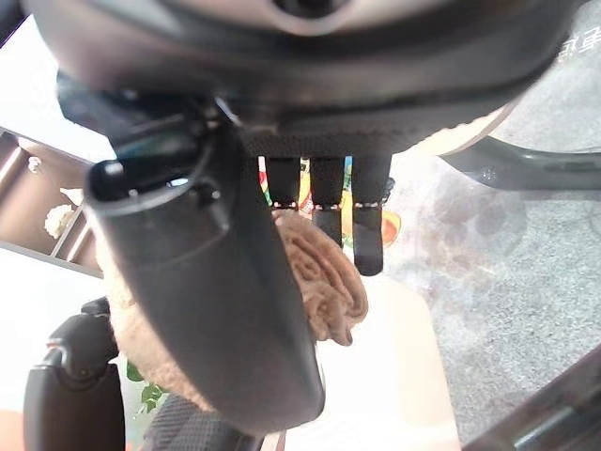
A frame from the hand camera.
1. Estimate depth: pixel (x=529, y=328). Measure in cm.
52.6 cm
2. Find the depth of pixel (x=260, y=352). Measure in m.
0.079 m
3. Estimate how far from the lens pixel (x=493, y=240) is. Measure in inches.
26.6 in
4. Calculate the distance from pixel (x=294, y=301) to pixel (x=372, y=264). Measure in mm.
74 mm
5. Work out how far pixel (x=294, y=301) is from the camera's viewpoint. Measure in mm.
80 mm
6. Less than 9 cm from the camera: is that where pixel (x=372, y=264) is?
Nope
